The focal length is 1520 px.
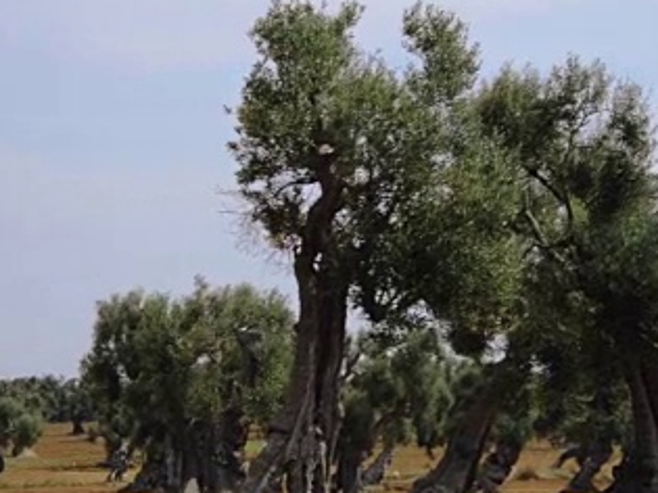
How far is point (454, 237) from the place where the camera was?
2369 centimetres

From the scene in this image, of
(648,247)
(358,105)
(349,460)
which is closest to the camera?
(358,105)

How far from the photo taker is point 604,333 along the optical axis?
96.7ft

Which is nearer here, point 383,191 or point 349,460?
point 383,191

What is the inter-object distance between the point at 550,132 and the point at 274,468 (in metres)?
10.5

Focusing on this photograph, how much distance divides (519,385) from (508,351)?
4.64 feet

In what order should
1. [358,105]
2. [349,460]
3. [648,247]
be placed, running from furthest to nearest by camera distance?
[349,460], [648,247], [358,105]

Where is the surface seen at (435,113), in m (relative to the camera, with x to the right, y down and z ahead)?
(1.69, -2.10, 24.16)

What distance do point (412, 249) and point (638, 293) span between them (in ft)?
21.7

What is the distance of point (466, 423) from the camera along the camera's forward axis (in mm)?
43409

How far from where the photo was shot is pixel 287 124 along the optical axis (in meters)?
23.1

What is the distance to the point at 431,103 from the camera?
24.9m

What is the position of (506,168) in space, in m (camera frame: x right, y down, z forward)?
(2.94, -1.30, 25.20)

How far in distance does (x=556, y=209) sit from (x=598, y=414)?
126ft

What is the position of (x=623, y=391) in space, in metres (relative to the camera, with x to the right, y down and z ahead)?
(9.49, 4.68, 48.81)

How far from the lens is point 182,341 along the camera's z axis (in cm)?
5725

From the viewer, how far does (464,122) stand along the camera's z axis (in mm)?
24840

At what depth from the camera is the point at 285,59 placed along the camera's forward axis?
23.5 meters

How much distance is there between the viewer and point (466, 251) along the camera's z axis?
2378 centimetres

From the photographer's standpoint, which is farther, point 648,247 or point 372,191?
point 648,247

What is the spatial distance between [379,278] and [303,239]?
1360 millimetres

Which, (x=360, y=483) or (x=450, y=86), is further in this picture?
(x=360, y=483)

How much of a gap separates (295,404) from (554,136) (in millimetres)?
9671
